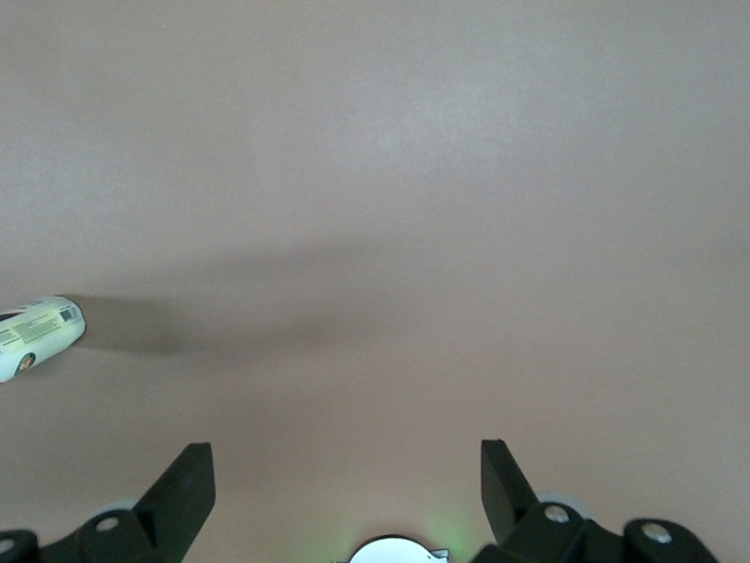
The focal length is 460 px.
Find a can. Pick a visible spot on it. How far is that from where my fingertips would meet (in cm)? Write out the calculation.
Where the fingertips would meet: at (347, 448), depth ~ 16.4 cm
Can: at (34, 333), depth ~ 52.5 cm
Ahead = object depth - fingertip depth = 52.5 - 16.4 = 36.1 cm
Right of the fingertips ~ -39.0 cm
Down from the fingertips ~ -0.1 cm
Distance = sqrt(ahead**2 + right**2 + down**2) = sqrt(36.1**2 + (-39.0)**2 + (-0.1)**2) = 53.1 cm
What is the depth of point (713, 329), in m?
0.638
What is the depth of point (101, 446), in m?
0.665
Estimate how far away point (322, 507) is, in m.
0.696
